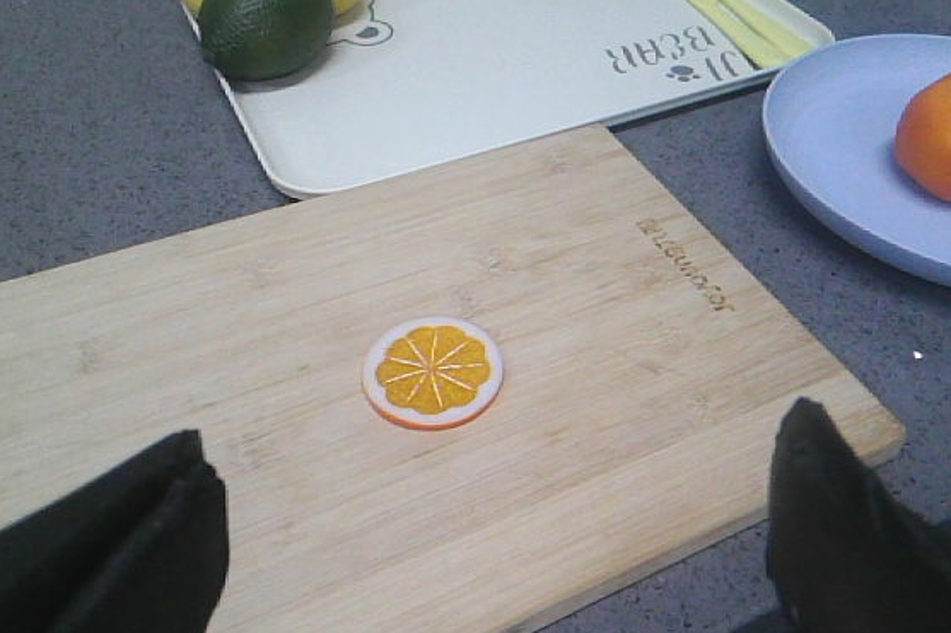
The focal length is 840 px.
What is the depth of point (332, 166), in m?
0.461
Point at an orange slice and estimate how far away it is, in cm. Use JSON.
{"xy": [432, 374], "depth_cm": 34.0}
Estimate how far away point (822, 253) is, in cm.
42.1
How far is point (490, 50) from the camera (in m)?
0.552
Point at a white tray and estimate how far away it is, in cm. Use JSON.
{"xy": [477, 46], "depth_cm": 55.6}
